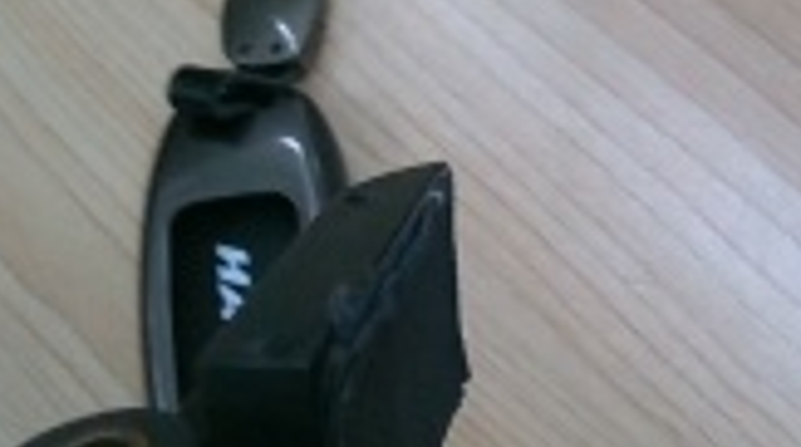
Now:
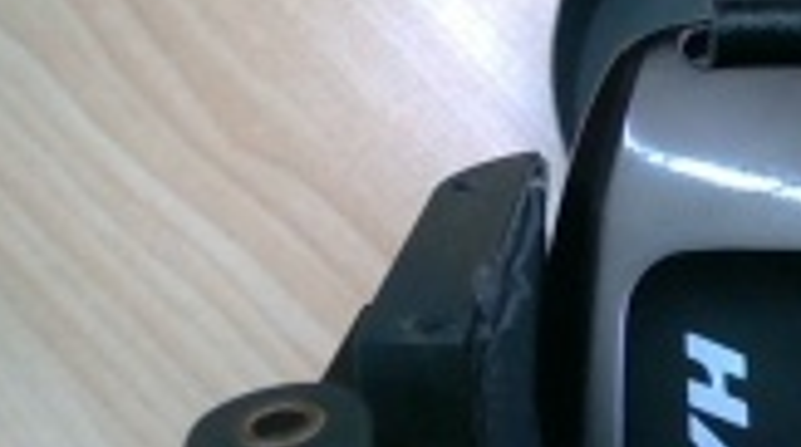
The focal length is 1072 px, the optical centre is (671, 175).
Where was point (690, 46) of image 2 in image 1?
moved
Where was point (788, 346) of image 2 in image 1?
moved
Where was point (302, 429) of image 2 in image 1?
on the gripper
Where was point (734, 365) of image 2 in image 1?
out of view
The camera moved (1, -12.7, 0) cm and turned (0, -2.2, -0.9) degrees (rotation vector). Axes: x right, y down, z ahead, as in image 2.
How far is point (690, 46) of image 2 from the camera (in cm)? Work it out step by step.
In image 1: it moved, so can't triangulate
Depth: about 10.6 cm
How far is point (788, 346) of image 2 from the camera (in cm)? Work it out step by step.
In image 1: it moved, so can't triangulate
Depth: about 8.5 cm
